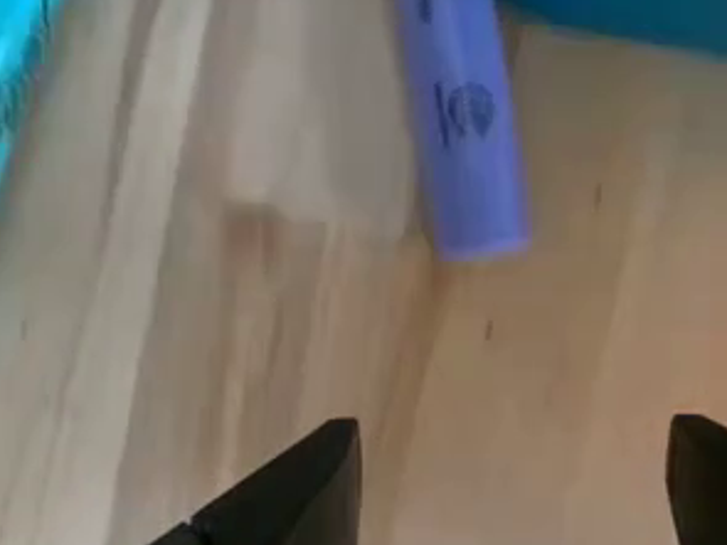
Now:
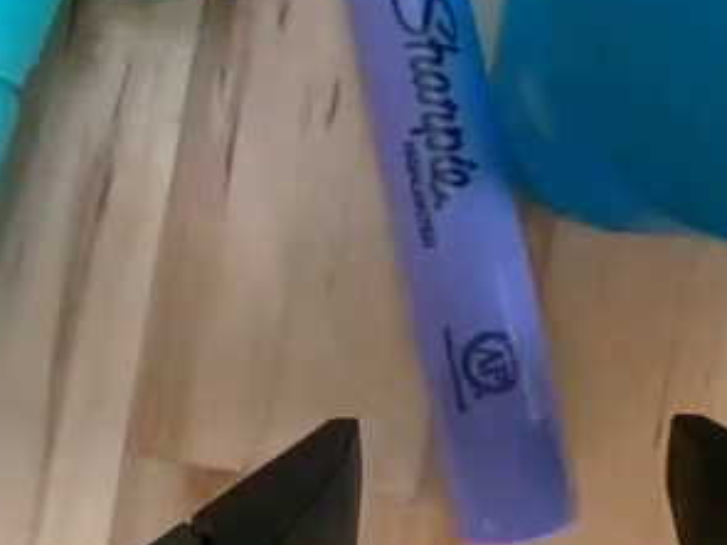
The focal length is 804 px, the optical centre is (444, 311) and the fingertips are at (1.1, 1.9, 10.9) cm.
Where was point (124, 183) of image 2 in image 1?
out of view
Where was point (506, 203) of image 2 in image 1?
out of view
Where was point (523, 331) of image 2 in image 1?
[496, 93]
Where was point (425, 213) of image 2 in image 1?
out of view
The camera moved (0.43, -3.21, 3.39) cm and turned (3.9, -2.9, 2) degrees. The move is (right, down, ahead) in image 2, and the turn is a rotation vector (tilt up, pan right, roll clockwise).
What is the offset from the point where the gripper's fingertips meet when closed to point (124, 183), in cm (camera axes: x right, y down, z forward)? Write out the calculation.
In image 1: out of view, so can't triangulate
Estimated depth: about 12.0 cm
Right of the camera = (x - centre x) * depth / focal length = (124 - 444) * 12.0 / 804 = -4.8 cm
Down from the camera = (y - centre y) * depth / focal length = (183 - 311) * 12.0 / 804 = -1.9 cm
Offset = (right, down, depth) - fingertips = (-4.8, -1.9, 12.0) - (1.1, 1.9, 10.9) = (-5.9, -3.8, 1.1) cm
Would closing now pinch that exact spot? no
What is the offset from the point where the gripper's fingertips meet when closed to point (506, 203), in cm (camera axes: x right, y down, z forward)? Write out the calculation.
In image 1: out of view, so can't triangulate
Estimated depth: about 10.8 cm
Right of the camera = (x - centre x) * depth / focal length = (506 - 444) * 10.8 / 804 = 0.8 cm
Down from the camera = (y - centre y) * depth / focal length = (203 - 311) * 10.8 / 804 = -1.5 cm
Offset = (right, down, depth) - fingertips = (0.8, -1.5, 10.8) - (1.1, 1.9, 10.9) = (-0.3, -3.4, -0.1) cm
Would closing now pinch that exact spot? no
